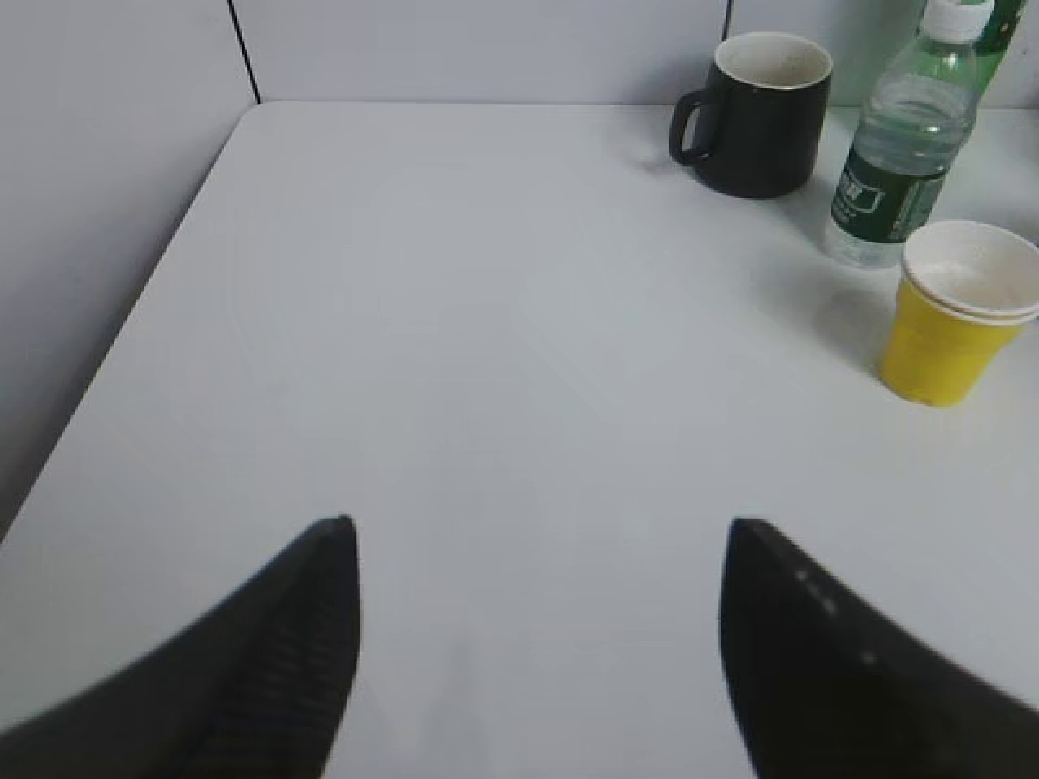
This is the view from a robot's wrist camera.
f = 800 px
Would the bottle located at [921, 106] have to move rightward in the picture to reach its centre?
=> no
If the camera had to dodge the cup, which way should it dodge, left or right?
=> left
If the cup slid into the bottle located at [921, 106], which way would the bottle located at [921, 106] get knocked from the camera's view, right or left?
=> right
